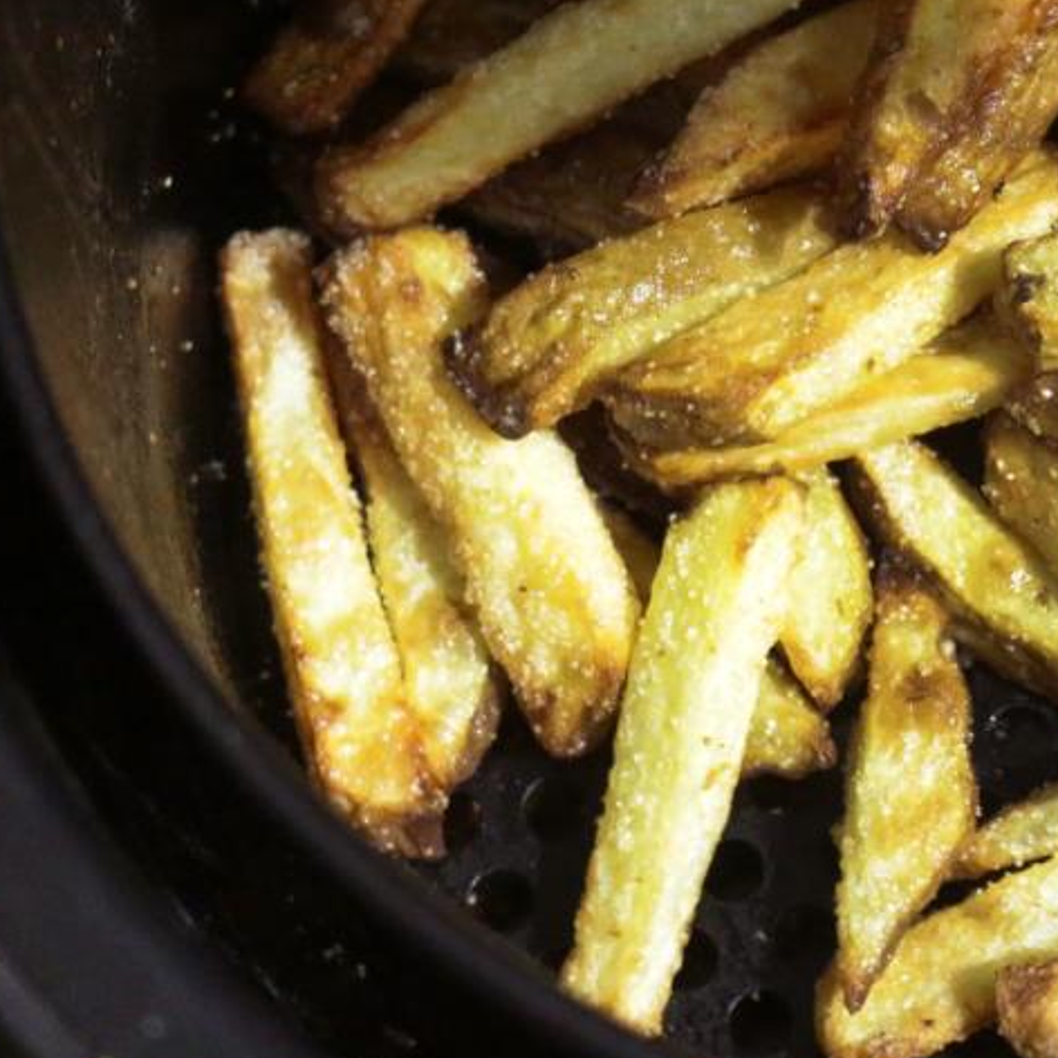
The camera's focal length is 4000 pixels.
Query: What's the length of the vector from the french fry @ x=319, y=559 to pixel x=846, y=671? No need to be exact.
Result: 2 inches
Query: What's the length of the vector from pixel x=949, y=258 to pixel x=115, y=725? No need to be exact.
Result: 4 inches
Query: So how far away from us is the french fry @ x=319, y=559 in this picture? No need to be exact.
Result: 16 inches
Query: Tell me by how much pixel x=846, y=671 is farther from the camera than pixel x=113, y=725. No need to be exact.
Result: 2 inches
